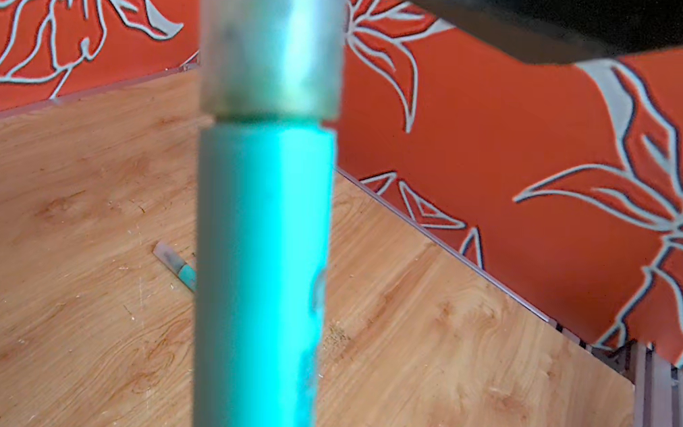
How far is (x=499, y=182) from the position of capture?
0.675 metres

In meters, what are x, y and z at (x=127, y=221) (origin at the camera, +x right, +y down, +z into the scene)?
(-0.221, 0.007, 0.434)

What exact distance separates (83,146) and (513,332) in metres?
0.536

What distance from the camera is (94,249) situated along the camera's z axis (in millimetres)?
390

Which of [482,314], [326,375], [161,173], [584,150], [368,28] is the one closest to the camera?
[326,375]

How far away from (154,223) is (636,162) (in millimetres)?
538

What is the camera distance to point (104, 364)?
0.321m

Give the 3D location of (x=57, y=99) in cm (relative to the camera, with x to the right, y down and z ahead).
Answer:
(-37.9, -14.6, 54.6)

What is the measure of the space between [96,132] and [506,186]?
0.534m

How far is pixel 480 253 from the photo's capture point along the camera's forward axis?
721 millimetres

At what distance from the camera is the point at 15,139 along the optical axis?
17.49 inches

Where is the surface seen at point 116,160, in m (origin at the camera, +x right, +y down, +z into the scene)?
(-0.262, -0.059, 0.490)

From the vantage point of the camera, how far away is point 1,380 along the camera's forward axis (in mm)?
275

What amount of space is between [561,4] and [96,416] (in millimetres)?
337

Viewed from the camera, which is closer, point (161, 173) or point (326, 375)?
point (326, 375)

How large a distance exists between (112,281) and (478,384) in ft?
1.208

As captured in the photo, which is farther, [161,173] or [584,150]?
[584,150]

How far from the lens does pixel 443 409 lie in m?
0.446

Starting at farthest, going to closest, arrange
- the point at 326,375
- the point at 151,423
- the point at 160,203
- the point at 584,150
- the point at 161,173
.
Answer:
the point at 584,150, the point at 161,173, the point at 160,203, the point at 326,375, the point at 151,423

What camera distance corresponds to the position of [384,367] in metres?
0.450

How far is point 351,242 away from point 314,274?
522 mm

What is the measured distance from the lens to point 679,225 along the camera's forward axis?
61.2 centimetres

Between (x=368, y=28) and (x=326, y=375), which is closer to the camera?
(x=326, y=375)
